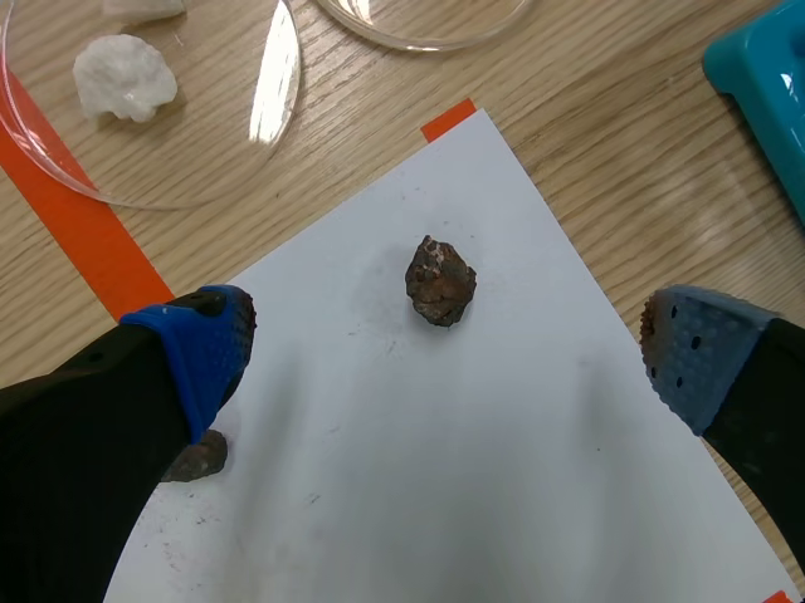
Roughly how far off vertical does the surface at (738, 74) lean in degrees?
9
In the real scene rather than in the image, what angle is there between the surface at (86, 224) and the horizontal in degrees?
0
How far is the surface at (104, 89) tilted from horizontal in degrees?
29
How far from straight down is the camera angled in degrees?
3
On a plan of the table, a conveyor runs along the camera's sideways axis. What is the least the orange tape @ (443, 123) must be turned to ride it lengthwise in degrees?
34
